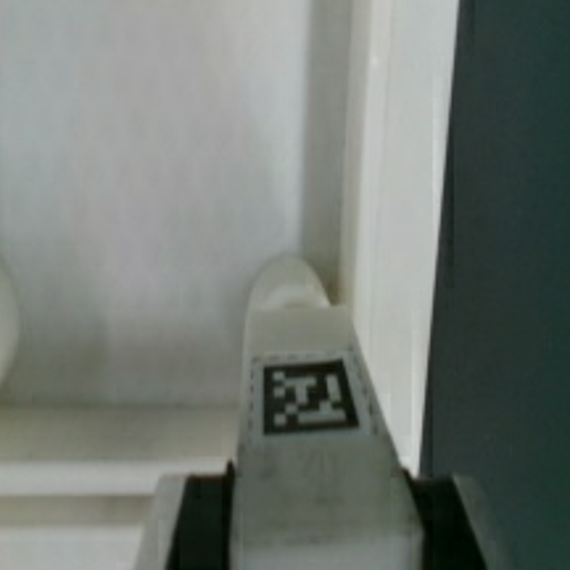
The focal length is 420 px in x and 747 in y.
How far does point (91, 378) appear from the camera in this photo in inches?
6.27

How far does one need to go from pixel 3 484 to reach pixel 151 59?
9.2cm

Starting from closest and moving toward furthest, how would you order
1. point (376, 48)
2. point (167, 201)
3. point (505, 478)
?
1. point (376, 48)
2. point (167, 201)
3. point (505, 478)

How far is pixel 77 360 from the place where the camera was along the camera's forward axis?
0.16 meters

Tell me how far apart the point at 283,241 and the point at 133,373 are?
64 mm

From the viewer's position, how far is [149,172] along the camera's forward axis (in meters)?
0.15

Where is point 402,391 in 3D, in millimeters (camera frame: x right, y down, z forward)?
(41, 21, 144)

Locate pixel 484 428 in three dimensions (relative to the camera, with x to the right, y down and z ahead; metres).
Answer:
(0.087, 0.035, 0.182)

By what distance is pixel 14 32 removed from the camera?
0.459 feet

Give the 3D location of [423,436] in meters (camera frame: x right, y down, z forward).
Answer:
(0.060, 0.037, 0.179)

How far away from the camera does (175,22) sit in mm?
144

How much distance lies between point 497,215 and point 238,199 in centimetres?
10.4

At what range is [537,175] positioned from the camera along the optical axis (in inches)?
6.62

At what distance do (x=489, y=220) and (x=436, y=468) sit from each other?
64 mm

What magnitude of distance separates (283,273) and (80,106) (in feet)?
0.25

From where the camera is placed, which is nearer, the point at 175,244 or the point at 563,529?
the point at 175,244

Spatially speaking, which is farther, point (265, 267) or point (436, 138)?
point (265, 267)

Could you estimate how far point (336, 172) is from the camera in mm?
157

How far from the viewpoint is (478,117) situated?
16.2 centimetres

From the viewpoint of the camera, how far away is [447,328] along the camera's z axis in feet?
0.57

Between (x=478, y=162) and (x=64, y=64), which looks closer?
(x=64, y=64)

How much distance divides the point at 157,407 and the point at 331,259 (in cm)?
7.5

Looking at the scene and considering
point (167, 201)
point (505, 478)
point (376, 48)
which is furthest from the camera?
point (505, 478)
